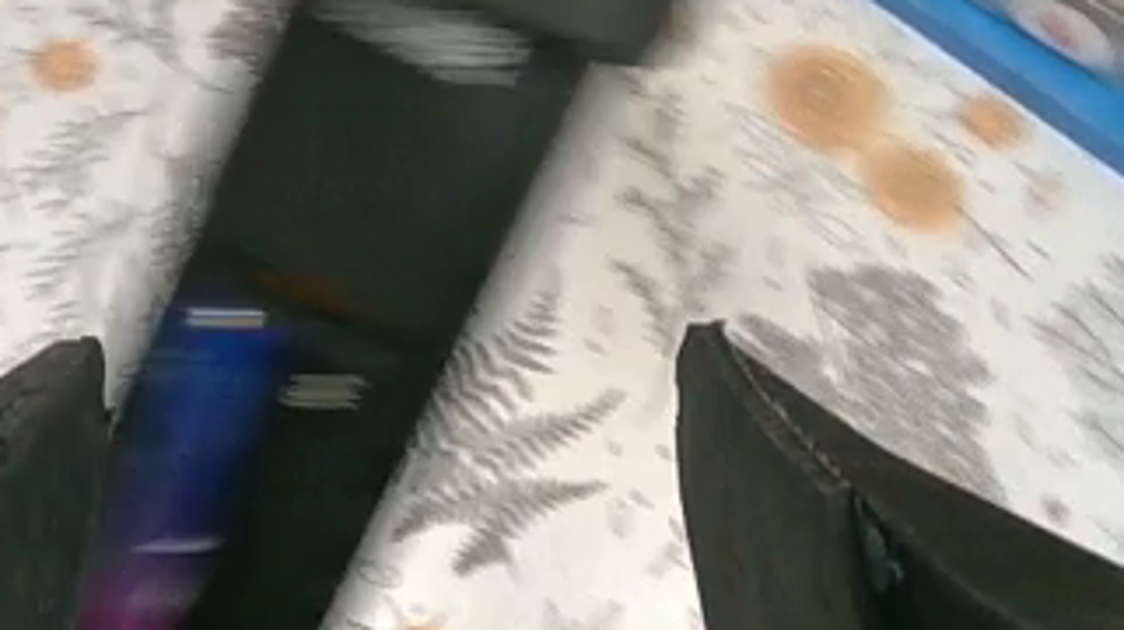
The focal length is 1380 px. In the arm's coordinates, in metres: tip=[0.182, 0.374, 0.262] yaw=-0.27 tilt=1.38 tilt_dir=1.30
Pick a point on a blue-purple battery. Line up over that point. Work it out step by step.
Blue-purple battery: pixel (211, 379)
Going straight down, the gripper lands at: (391, 370)
Gap right in the picture ≈ -0.020 m
Gap up in the picture ≈ 0.000 m
Picture right, in the arm's axes = (cos(yaw), sin(yaw)) = (cos(-0.27), sin(-0.27)) = (0.964, -0.267)
Picture up, in the arm's axes = (-sin(yaw), cos(yaw)) = (0.267, 0.964)
Move = gap right × picture right + gap up × picture up = -0.020 × (0.964, -0.267) + 0.000 × (0.267, 0.964) = (-0.019, 0.005) m
Goal = tip + move = (0.182, 0.374) + (-0.019, 0.005) = (0.163, 0.379) m
Distance to move = √((-0.019)² + 0.005²) = 0.01965 m
Lined up already (within 0.02 m)? 0.01965 < 0.02, so yes
